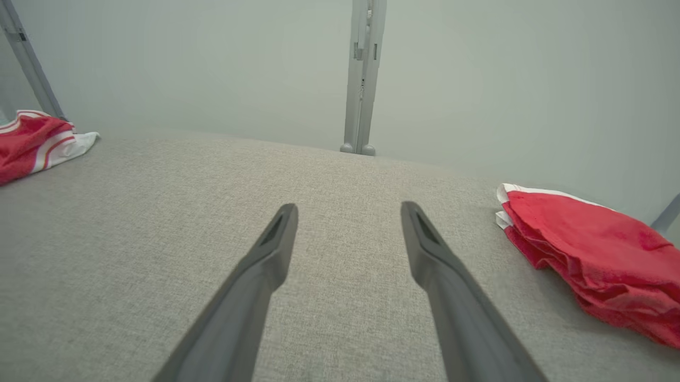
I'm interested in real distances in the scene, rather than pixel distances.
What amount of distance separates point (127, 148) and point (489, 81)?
71.1 centimetres

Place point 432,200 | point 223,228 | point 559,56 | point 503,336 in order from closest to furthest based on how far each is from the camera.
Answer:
point 503,336 < point 223,228 < point 432,200 < point 559,56

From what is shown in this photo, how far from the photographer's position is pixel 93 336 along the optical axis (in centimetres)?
16.7

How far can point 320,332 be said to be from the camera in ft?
0.578

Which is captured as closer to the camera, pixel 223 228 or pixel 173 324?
pixel 173 324

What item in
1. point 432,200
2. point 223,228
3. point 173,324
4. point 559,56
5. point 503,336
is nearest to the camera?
point 503,336

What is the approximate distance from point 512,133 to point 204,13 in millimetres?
789

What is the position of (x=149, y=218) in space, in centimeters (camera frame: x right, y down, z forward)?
(-18.9, 2.9, 25.7)

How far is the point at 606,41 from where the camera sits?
51.2 cm

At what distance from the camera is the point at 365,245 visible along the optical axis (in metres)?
0.241

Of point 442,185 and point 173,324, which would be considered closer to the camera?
point 173,324

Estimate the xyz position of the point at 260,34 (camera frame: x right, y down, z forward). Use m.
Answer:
(-0.181, -0.360, 0.597)

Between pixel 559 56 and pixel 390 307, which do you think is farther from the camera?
pixel 559 56

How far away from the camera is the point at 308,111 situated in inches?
26.79

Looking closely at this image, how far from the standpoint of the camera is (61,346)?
16.1 cm

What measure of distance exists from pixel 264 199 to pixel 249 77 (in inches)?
18.99

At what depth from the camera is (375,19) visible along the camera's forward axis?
0.556m

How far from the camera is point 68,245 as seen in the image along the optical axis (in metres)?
0.221

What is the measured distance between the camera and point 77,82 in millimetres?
703

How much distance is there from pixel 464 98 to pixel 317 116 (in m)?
0.360

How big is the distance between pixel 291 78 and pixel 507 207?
1.823 ft

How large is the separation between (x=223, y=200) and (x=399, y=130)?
510 millimetres

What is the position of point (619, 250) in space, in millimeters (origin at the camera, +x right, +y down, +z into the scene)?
(224, 48, 198)
